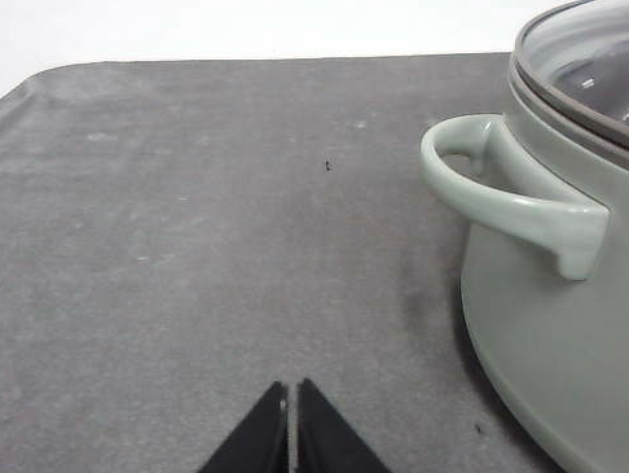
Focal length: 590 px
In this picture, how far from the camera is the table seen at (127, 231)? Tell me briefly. 0.403m.
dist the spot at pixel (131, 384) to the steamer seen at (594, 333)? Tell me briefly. Just about 0.207m.
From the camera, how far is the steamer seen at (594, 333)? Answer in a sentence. That's 0.186m.
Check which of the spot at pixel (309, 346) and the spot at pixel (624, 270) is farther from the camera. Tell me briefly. Farther: the spot at pixel (309, 346)
